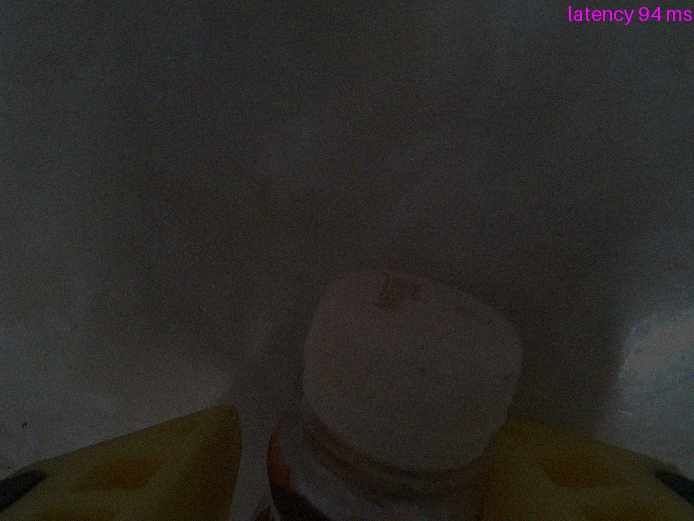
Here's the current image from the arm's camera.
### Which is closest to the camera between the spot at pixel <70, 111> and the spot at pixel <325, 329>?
spot at pixel <325, 329>

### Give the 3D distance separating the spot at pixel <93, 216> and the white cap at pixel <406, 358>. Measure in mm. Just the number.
83

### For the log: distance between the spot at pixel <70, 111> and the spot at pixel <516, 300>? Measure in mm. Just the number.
99

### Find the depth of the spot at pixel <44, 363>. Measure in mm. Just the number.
126

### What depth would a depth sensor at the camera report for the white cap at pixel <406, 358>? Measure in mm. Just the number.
57

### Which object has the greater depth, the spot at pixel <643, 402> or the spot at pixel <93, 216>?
spot at pixel <93, 216>

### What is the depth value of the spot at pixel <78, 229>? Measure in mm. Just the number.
103

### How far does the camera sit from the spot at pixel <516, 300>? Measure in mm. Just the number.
76

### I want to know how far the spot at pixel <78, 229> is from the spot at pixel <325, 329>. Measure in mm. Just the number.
75

